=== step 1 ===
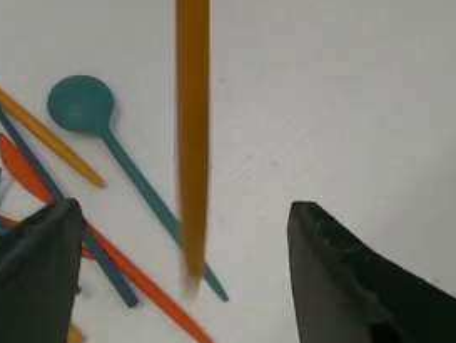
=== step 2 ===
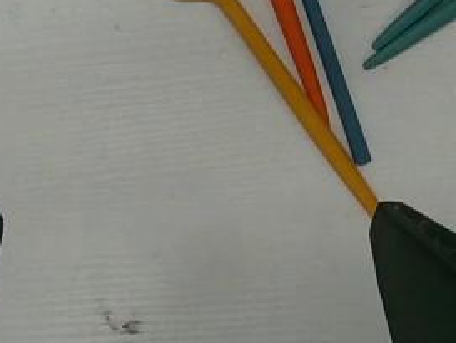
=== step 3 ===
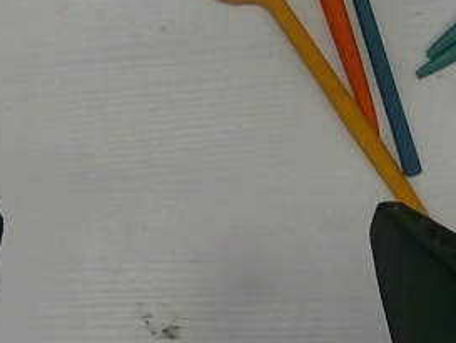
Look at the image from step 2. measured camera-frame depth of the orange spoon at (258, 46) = 26.3 centimetres.
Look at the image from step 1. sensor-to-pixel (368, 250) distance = 11.3 centimetres.
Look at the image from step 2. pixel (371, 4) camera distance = 26.6 centimetres.
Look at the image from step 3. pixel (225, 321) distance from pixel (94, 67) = 12.2 centimetres.
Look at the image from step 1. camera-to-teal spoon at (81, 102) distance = 41.6 centimetres.
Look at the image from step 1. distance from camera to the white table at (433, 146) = 46.3 centimetres.
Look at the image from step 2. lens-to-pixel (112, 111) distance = 27.3 centimetres.
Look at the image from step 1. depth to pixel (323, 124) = 45.2 centimetres.
